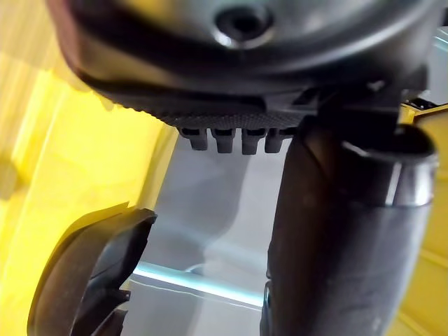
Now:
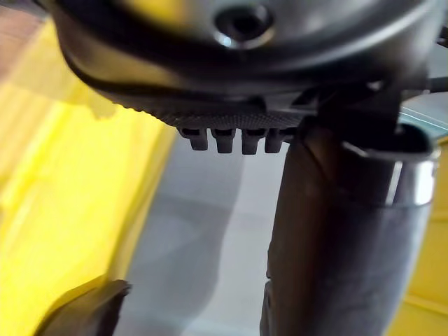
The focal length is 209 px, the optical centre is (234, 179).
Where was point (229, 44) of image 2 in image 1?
moved
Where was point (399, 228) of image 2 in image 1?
on the gripper
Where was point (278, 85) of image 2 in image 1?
on the gripper
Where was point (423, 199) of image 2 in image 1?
on the gripper
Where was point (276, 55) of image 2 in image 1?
on the gripper
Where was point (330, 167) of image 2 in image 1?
on the gripper
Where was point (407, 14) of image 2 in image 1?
on the gripper
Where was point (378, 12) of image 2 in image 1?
on the gripper
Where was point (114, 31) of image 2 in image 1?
on the gripper
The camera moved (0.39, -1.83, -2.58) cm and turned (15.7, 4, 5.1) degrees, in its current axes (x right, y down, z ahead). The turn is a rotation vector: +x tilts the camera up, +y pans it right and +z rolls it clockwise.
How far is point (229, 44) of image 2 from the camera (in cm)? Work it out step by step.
Same point in image 1: it moved, so can't triangulate
Estimated depth ≈ 4.5 cm
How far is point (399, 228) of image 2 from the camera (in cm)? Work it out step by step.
Same point in image 1: it moves with the camera, so can't triangulate
Estimated depth ≈ 4.3 cm
